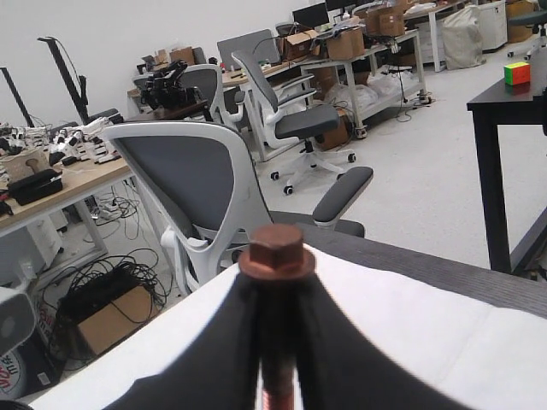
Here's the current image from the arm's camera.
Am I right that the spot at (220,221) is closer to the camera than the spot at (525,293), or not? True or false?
false
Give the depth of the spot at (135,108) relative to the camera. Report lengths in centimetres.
460 centimeters
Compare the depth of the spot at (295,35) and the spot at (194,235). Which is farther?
the spot at (295,35)
